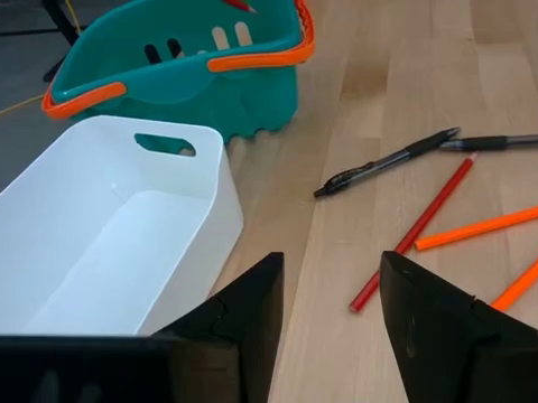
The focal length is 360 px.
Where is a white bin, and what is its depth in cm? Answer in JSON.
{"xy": [90, 253], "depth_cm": 29.5}
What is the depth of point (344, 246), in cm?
26.9
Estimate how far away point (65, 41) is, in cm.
267.7
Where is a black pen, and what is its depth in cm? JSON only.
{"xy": [349, 177], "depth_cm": 30.2}
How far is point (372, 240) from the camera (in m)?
0.269
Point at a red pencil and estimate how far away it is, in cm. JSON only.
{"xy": [367, 292], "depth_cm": 24.1}
